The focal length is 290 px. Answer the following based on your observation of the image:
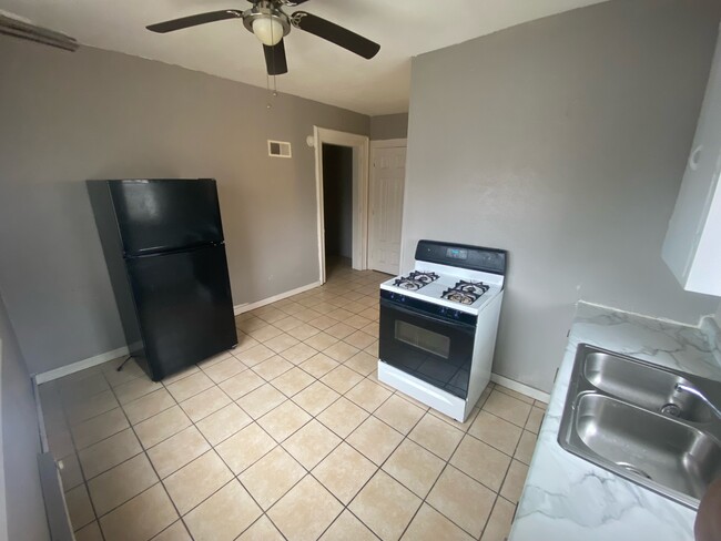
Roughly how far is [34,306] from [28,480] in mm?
1665

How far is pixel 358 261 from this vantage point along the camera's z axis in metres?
5.02

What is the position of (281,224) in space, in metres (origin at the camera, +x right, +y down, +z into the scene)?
(-0.97, -0.56, 3.59)

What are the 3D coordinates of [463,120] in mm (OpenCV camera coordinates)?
(708, -1038, 2035)

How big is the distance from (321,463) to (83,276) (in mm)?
2288

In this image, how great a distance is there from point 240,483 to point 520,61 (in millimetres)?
2860

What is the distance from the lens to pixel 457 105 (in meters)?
2.04

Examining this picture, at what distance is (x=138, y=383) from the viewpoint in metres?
2.26

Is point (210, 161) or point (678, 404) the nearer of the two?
point (678, 404)

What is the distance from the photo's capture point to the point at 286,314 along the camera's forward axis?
3.42 m

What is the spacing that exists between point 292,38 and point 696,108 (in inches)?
87.6

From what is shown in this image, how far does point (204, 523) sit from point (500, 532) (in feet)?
4.44

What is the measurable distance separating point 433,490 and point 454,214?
1.73 meters

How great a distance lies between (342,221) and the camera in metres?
5.68

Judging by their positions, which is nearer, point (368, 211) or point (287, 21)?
point (287, 21)

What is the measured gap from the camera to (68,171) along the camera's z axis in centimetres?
213

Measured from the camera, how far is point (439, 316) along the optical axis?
181 centimetres

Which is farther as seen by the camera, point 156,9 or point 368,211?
point 368,211

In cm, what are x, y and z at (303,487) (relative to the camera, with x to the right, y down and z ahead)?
(-29, 112, 152)

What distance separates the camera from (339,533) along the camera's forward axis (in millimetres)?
1324

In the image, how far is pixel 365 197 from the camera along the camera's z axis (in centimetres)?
459

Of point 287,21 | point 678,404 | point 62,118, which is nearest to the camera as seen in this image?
point 678,404

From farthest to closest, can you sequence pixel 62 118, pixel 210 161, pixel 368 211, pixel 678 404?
pixel 368 211 → pixel 210 161 → pixel 62 118 → pixel 678 404
